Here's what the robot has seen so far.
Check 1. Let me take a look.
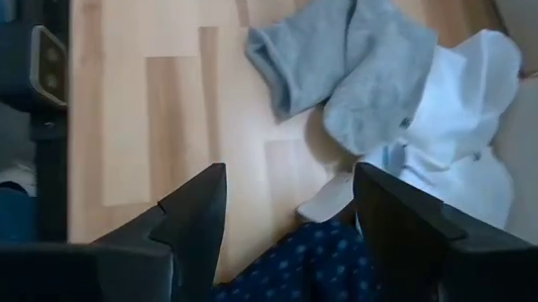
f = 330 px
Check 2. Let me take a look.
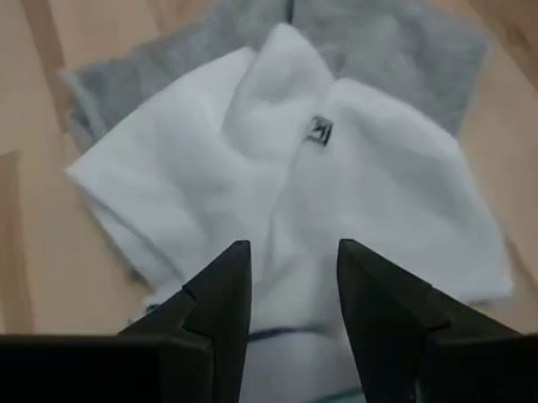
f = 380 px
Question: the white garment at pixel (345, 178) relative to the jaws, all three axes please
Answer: 0.019 m right, 0.016 m up and 0.023 m forward

